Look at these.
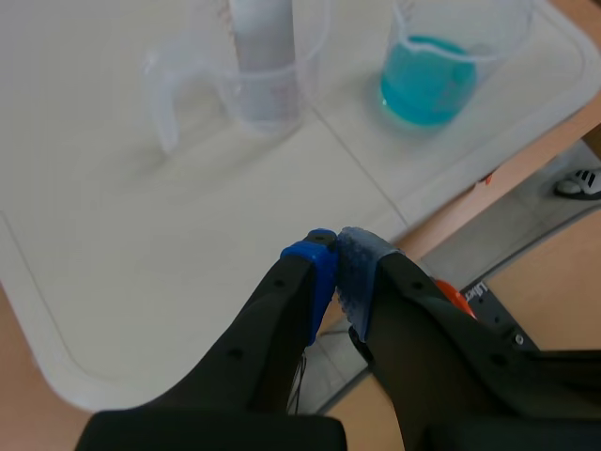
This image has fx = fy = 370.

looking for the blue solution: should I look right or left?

right

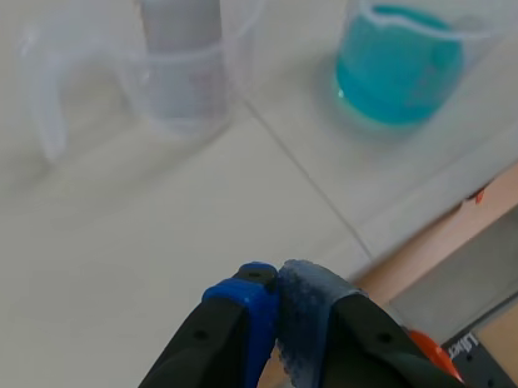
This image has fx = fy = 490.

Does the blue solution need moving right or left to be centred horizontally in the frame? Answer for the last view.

left

